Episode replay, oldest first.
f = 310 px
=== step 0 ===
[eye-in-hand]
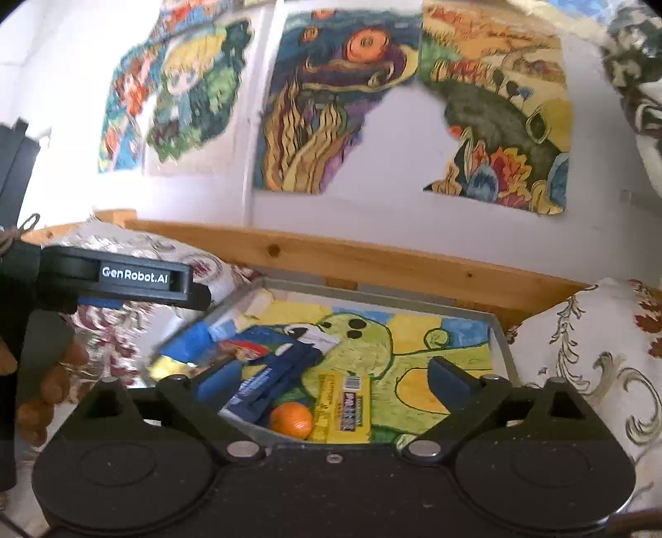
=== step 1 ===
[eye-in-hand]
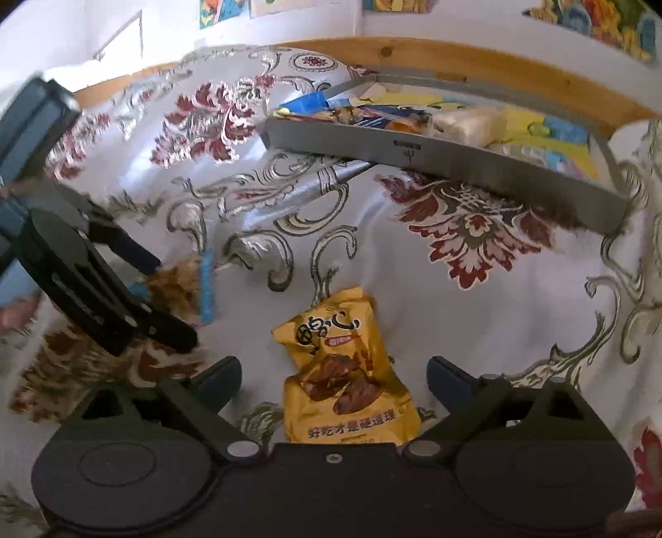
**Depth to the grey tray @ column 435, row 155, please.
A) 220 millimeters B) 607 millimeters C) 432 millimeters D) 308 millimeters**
A)

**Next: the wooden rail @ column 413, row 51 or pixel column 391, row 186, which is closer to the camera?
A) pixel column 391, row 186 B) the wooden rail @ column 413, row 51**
A)

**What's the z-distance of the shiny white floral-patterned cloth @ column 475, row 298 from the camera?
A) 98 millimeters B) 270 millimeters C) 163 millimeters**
C)

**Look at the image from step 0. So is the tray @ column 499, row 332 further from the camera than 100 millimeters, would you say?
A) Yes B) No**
A)

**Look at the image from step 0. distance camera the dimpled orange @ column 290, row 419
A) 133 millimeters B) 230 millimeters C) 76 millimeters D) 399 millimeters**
B)

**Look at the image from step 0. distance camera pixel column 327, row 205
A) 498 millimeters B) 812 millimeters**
A)

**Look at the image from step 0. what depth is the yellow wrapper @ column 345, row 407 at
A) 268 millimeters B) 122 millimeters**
A)

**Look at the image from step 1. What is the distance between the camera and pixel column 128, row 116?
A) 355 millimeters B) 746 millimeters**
A)

